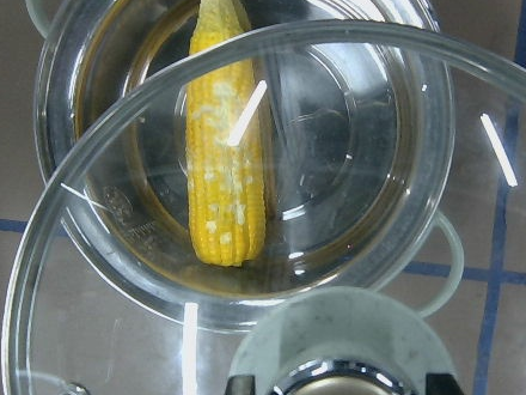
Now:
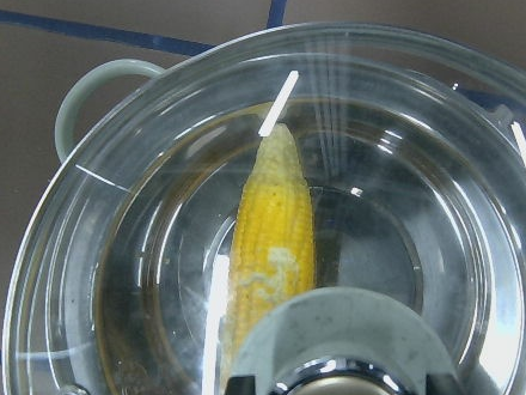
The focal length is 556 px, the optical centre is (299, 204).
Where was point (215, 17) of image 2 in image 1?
out of view
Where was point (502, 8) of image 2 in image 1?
out of view
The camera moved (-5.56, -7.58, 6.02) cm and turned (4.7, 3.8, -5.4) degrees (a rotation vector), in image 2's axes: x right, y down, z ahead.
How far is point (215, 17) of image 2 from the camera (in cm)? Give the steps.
Match in image 1: out of view, so can't triangulate
Depth by eye ≈ 38.2 cm
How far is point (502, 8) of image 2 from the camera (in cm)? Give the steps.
Match in image 1: out of view, so can't triangulate
Depth by eye ≈ 37.2 cm
